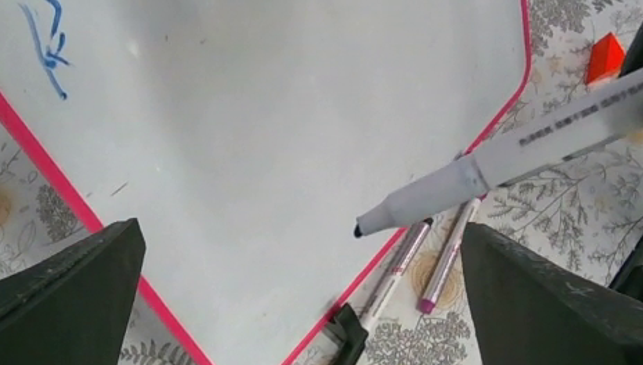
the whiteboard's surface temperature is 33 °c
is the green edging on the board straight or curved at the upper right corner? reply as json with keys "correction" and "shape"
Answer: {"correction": "the edging is pink, not green", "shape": "curved"}
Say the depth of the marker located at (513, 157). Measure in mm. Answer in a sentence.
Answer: The depth is 115 millimeters.
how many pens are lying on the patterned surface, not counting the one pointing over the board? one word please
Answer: two
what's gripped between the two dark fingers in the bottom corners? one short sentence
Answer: nothing, the two fingers are spread wide apart and look empty.
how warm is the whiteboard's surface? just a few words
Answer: 33 °c
